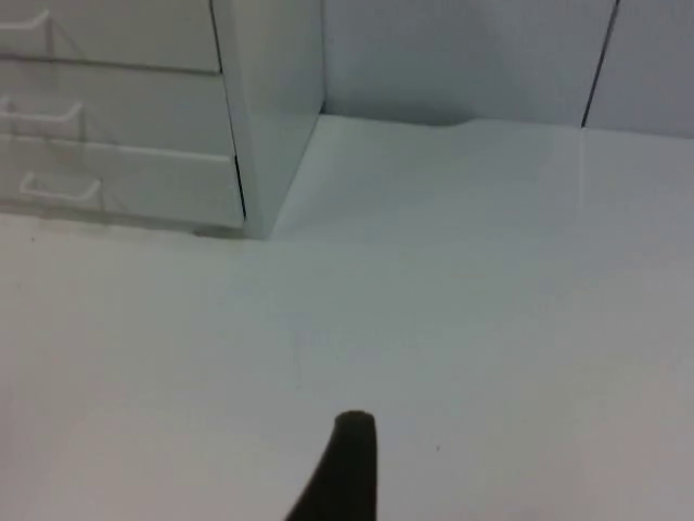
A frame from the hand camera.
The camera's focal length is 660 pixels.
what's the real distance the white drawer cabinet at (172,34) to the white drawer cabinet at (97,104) Around 3.9 inches.
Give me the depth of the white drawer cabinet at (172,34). Roughly 18.4 inches.
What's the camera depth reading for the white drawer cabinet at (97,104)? Approximately 20.6 inches.
